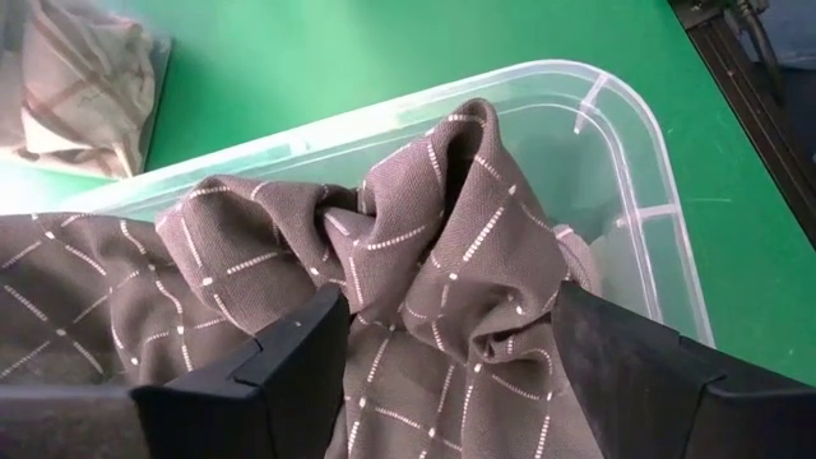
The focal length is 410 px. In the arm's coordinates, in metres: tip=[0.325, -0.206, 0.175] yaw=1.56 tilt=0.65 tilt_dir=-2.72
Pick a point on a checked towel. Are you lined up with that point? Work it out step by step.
Checked towel: pixel (434, 242)
Where the gripper would land if lowered straight down: (474, 312)
Gap right in the image ≈ -0.010 m
Gap up in the image ≈ 0.023 m
Image right, in the arm's axes = (cos(yaw), sin(yaw)) = (cos(1.56), sin(1.56)) = (0.011, 1.000)
Image up, in the arm's axes = (-sin(yaw), cos(yaw)) = (-1.000, 0.011)
Move = gap right · image right + gap up · image up = -0.010 · (0.011, 1.000) + 0.023 · (-1.000, 0.011) = (-0.023, -0.010) m
Target = tip + move = (0.325, -0.206) + (-0.023, -0.010) = (0.302, -0.216) m
Length of the move = √((-0.023)² + (-0.010)²) = 0.025 m
Lined up (within 0.02 m)? 0.025 ≥ 0.02, so no
